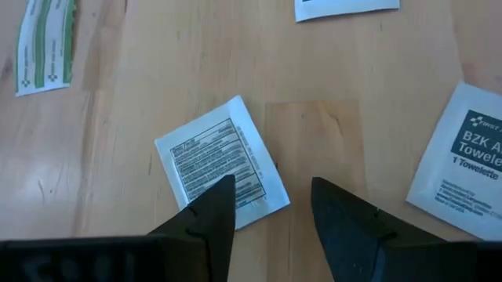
**Question:** Suppose the greenish-white strip packet at x=44, y=61 is pushed on its right side, camera view. Does it slide toward the white packet at x=213, y=148?
**Answer:** no

**Question:** If the green strip at x=70, y=16 were nudged toward the picture's centre line, which way would it travel, right or left?
**Answer:** right

**Question:** Trimming a strip off just one side edge, which side, left or right, would you crop to cut out the greenish-white strip packet at x=44, y=61 but keep the white packet at x=213, y=148?
**Answer:** left

**Question:** Which of the green strip at x=70, y=16 or the greenish-white strip packet at x=44, y=61 would a wiper moving downward from the image's top border reach sooner?
**Answer:** the green strip

**Question:** To lose sight of the green strip at x=70, y=16 as quickly as possible by panning, which way should the camera go, right or left?
**Answer:** right

